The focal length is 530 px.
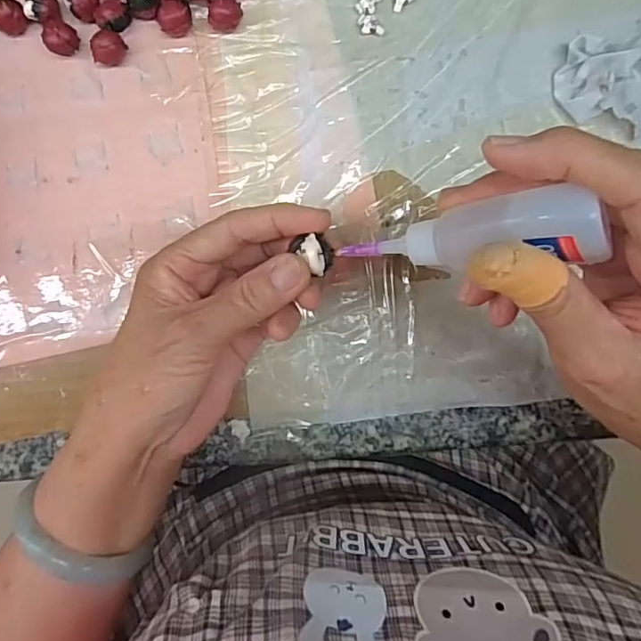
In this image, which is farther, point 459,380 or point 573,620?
point 459,380

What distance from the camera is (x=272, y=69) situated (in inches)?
11.64

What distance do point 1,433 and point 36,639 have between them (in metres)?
0.110

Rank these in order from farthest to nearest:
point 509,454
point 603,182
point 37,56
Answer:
1. point 509,454
2. point 37,56
3. point 603,182

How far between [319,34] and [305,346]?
186mm

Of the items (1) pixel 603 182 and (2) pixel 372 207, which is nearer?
(1) pixel 603 182

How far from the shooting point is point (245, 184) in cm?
29.6

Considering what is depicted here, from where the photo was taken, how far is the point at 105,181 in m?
0.291

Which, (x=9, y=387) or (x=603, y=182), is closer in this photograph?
(x=603, y=182)

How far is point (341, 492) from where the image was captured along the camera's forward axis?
340 mm

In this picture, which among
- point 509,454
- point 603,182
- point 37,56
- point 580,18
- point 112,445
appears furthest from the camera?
point 509,454

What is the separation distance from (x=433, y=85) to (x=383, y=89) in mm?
30

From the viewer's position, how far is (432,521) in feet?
0.910

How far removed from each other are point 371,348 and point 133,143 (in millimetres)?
183

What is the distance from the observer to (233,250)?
0.236 meters

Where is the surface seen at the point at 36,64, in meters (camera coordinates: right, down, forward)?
(-0.172, -0.155, 0.284)

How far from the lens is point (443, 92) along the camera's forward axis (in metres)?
0.308

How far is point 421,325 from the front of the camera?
12.38 inches

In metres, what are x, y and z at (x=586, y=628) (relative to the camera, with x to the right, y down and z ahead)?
(0.097, 0.111, 0.229)

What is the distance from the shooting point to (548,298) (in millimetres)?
177

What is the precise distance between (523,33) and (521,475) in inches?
11.69

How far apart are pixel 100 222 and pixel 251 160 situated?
0.312ft

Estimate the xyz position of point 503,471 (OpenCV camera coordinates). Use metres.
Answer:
(0.122, 0.098, 0.399)
